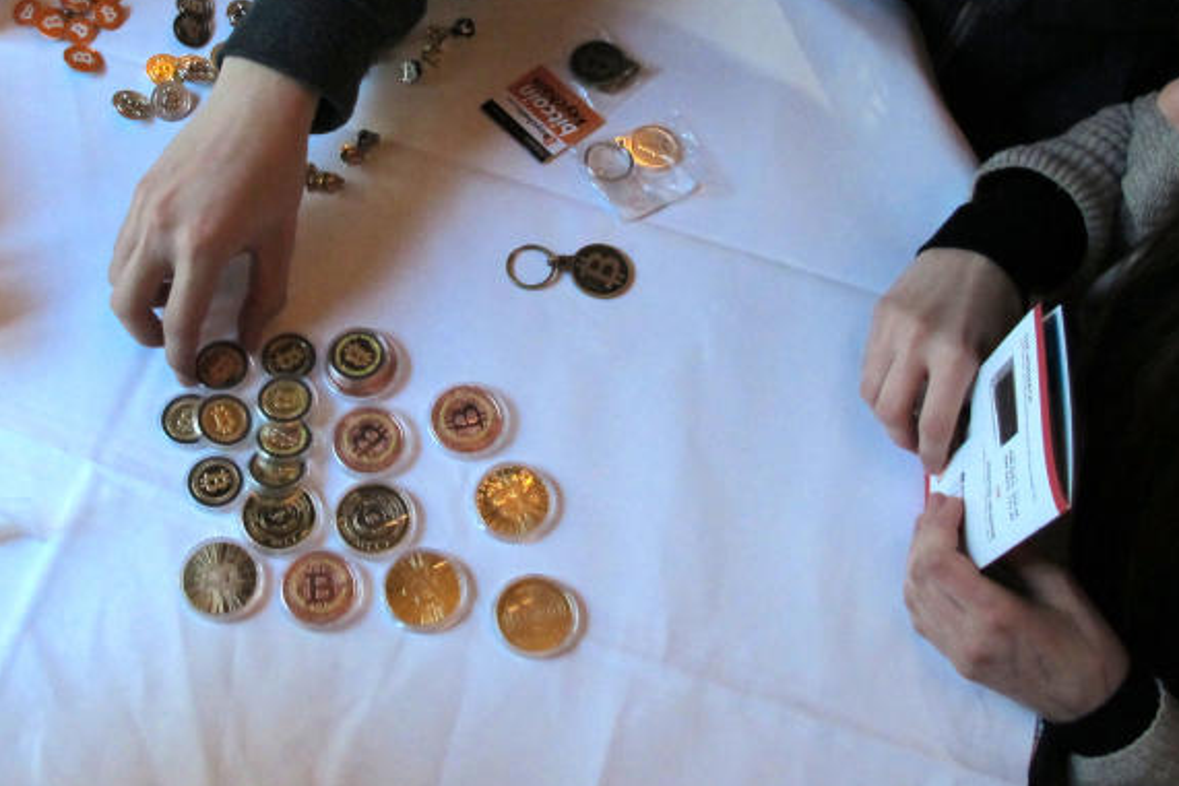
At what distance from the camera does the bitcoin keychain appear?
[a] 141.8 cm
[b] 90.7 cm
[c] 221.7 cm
b
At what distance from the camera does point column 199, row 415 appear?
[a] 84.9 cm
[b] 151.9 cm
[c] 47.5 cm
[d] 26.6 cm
a
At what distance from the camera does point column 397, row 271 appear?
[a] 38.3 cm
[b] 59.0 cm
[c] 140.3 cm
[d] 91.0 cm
d
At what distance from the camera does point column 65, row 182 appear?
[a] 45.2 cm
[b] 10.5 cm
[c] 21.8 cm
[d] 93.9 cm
d
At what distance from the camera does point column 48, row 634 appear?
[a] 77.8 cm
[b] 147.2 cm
a
